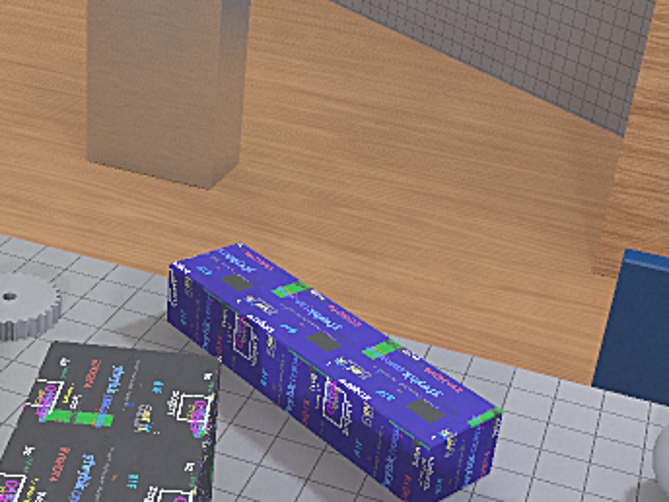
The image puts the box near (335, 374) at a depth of 509 mm.
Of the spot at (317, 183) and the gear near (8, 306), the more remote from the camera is the spot at (317, 183).
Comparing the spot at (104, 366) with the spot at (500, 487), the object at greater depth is the spot at (500, 487).
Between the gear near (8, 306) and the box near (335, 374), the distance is 177 mm.
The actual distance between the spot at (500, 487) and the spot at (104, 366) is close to 188 mm.
